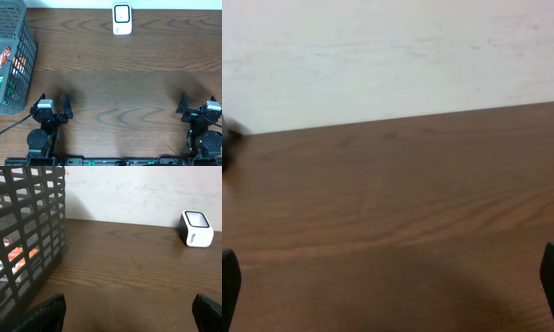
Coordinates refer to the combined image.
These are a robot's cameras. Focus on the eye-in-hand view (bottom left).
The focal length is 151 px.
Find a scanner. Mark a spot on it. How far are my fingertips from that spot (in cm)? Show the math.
Where the fingertips would meet: pixel (126, 302), depth ≈ 9.5 cm
Scanner: pixel (195, 228), depth ≈ 46.5 cm
Forward = object depth - fingertip depth = 46.5 - 9.5 = 37.0 cm
Right of the fingertips ≈ 21.1 cm
Down from the fingertips ≈ -9.8 cm
Total distance = √(forward² + right² + down²) = √(37.0² + 21.1² + (-9.8)²) = 43.7 cm
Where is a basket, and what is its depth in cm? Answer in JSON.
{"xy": [21, 235], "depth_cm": 20.8}
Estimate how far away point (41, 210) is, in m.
0.248
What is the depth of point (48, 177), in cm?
25.0
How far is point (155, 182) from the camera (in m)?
0.532
